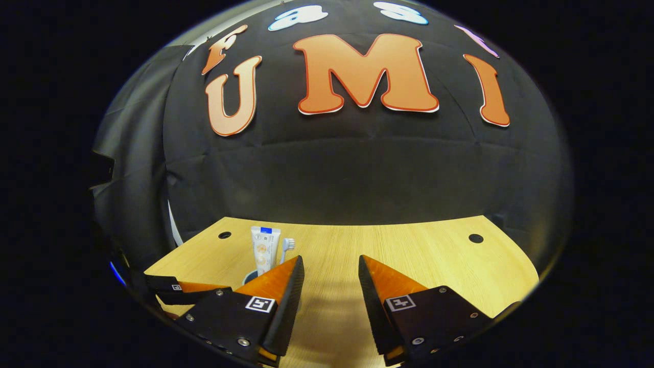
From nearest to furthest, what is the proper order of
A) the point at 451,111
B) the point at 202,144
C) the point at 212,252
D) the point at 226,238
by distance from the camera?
the point at 451,111 < the point at 212,252 < the point at 226,238 < the point at 202,144

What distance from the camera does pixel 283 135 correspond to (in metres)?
0.413

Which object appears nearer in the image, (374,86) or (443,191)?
(374,86)

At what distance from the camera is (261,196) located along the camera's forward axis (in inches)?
20.72

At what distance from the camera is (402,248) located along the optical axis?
34.1 cm

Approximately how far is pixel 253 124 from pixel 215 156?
0.243m

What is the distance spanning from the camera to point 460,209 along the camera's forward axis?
384 mm

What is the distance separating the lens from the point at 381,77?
284mm

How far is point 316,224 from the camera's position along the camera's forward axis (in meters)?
0.518

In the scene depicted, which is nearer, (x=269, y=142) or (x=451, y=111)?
(x=451, y=111)

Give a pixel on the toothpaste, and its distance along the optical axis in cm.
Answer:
(264, 248), 22.0 cm

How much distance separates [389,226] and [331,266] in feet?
0.757

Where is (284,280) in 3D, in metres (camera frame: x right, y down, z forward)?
(-0.034, 0.080, 0.104)

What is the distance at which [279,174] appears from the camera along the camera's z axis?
471 mm

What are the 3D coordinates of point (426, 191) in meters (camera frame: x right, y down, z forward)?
(0.267, 0.008, 0.390)

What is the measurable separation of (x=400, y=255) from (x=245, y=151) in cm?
55.2

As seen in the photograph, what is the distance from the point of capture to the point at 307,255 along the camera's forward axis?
356mm

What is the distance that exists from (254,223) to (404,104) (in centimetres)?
62.3
